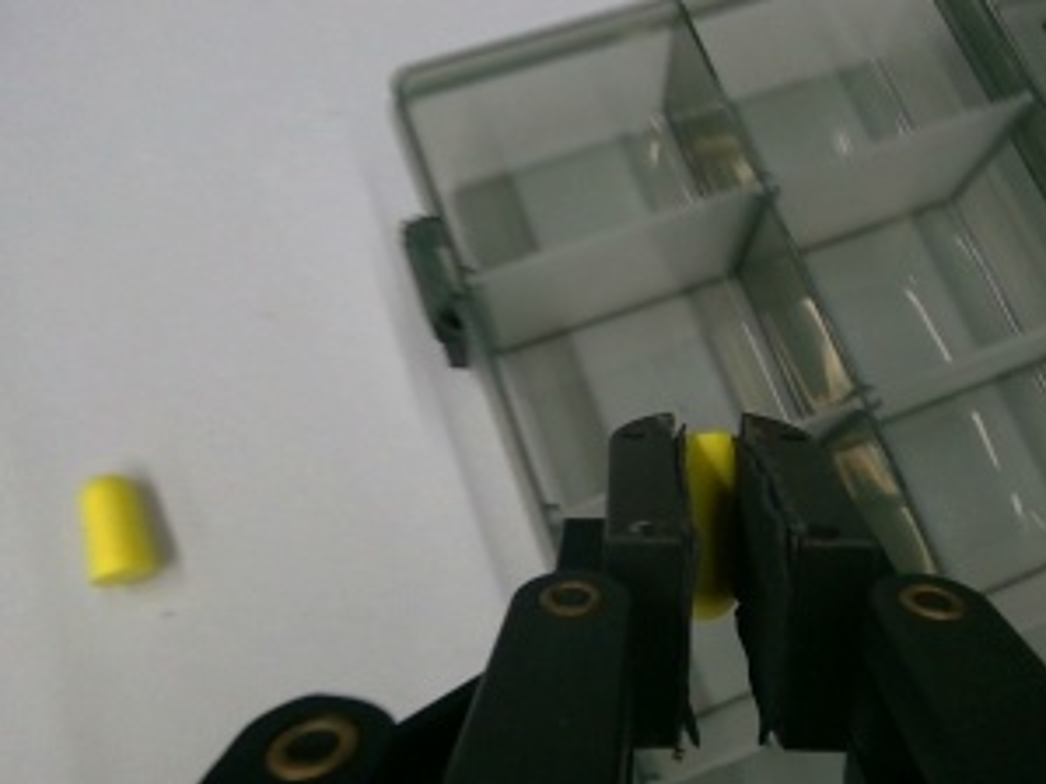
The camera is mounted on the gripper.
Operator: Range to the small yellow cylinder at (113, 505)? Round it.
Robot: roughly 17 centimeters
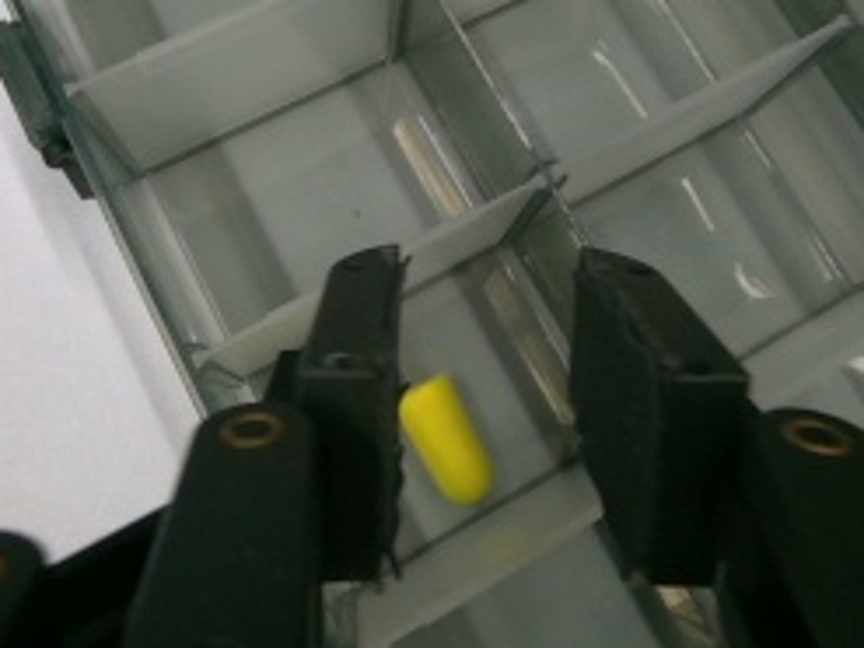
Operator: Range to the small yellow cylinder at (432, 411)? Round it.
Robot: roughly 14 centimeters
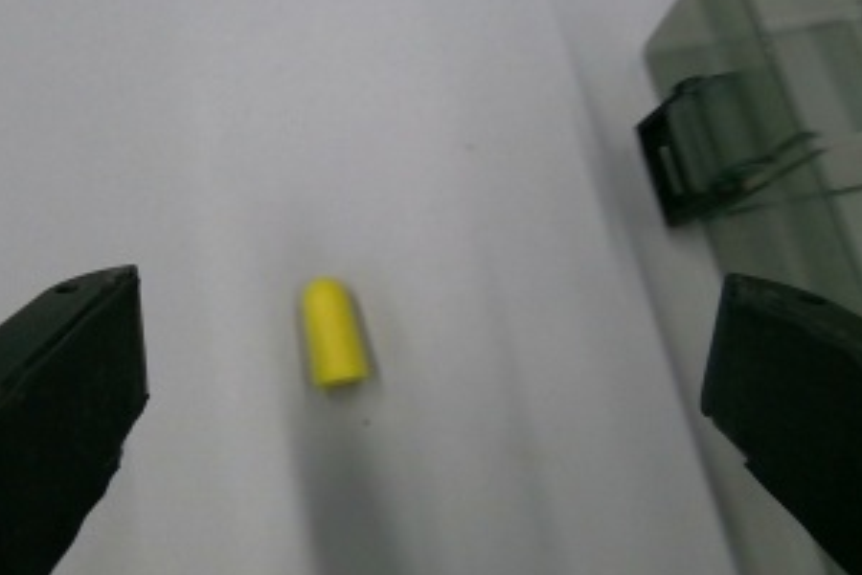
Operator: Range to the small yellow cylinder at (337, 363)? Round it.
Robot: roughly 13 centimeters
